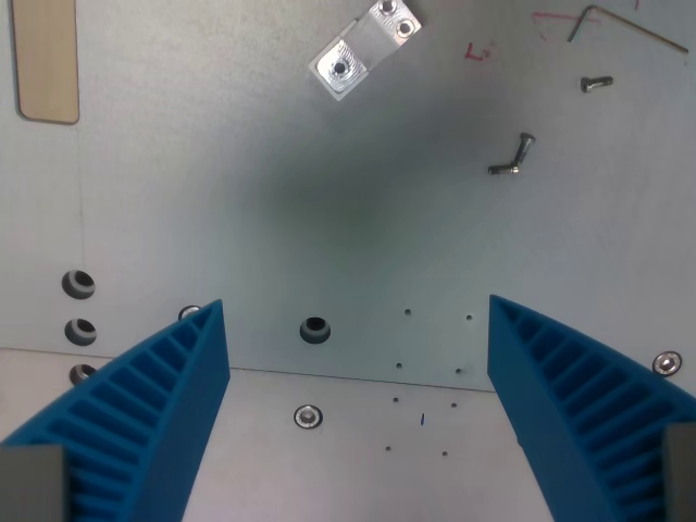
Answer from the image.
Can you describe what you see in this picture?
I see a pale metal surface with holes in it, a few loose screws, a hex key, a small shiny metal part and a tan piece with rounded corners, with my two ribbed gripper fingers at the bottom.

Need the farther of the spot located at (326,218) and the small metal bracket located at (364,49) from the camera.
The spot located at (326,218)

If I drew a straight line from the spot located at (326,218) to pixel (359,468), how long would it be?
16.7 cm

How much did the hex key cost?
I can't tell what the hex key cost from a photo.

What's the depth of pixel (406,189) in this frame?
35.3 cm

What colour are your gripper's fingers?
My gripper's fingers are blue.

